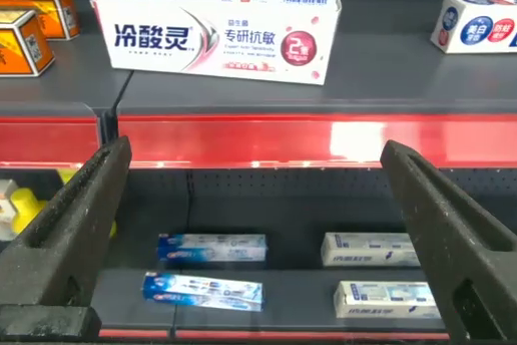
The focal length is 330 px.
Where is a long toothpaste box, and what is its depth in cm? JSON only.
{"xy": [367, 299], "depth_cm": 52.5}
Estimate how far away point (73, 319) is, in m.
0.063
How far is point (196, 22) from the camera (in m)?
0.260
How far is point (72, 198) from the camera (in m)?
0.095
